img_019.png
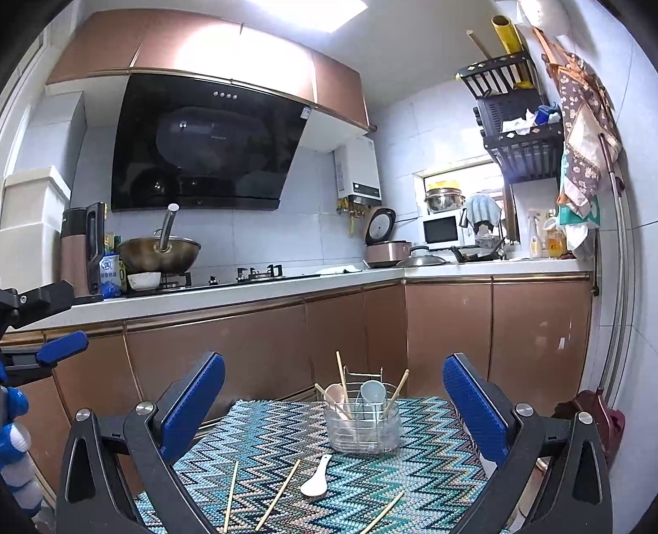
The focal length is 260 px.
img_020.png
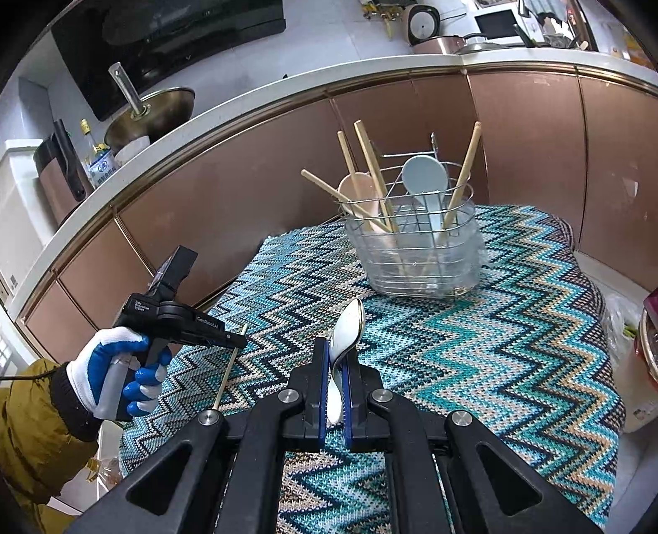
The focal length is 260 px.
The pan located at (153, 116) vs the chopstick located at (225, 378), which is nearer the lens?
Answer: chopstick
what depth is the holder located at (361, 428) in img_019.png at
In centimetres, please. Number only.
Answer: 40.3
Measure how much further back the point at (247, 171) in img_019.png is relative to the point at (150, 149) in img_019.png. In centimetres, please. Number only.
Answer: 35.5
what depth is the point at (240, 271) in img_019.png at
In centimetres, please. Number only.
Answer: 102.2
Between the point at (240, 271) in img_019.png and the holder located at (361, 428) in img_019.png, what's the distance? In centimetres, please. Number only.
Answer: 80.3
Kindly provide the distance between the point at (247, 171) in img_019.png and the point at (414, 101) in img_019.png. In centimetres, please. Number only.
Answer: 147.4
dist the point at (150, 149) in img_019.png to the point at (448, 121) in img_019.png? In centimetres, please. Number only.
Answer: 182.2
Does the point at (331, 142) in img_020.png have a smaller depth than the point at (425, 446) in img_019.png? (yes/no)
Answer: no
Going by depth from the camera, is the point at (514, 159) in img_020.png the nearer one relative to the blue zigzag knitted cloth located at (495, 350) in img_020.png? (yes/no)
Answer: no
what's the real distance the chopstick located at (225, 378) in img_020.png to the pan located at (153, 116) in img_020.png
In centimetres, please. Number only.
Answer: 69.1
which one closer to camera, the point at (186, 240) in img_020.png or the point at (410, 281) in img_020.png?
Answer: point at (410, 281) in img_020.png
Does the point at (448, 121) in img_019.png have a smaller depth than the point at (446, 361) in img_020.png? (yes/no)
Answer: no
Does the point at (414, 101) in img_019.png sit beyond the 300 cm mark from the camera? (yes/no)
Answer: no
